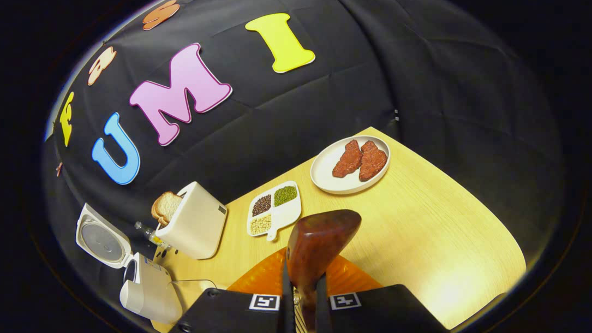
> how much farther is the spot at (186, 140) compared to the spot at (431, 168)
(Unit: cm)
about 26.2 centimetres
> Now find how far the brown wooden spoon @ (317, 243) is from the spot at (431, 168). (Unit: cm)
about 34.1 centimetres
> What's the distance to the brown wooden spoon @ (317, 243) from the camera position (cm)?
about 7.1 centimetres
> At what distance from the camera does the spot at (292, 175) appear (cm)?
about 52.5 centimetres
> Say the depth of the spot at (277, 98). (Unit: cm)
about 56.5 centimetres
